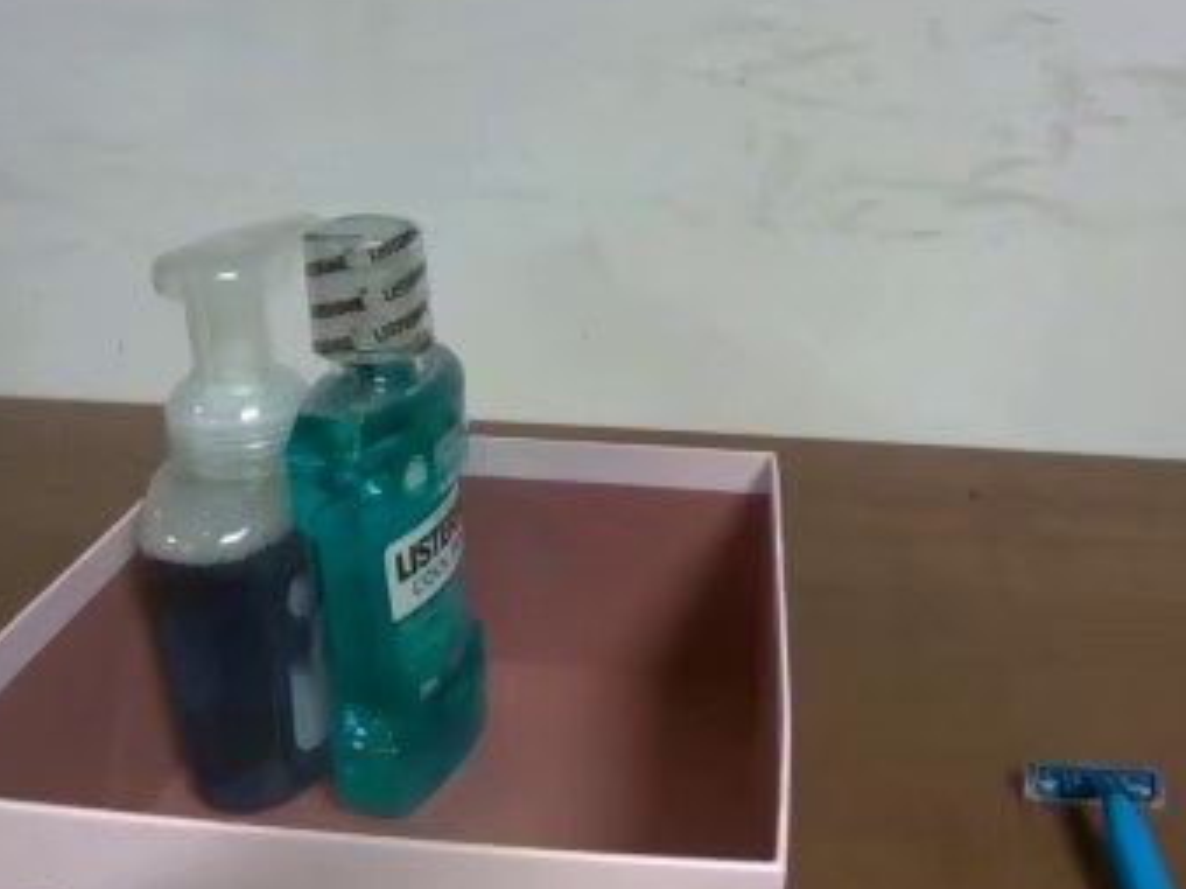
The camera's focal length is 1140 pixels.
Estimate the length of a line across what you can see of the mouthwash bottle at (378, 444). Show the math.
Physical size ~ 17.9 cm
Endpoints: (361, 217), (408, 813)
Size in pixels = sqrt((408 - 361)**2 + (813 - 217)**2) = 598 px
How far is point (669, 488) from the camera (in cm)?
38.6
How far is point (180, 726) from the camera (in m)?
0.365
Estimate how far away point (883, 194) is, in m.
0.563
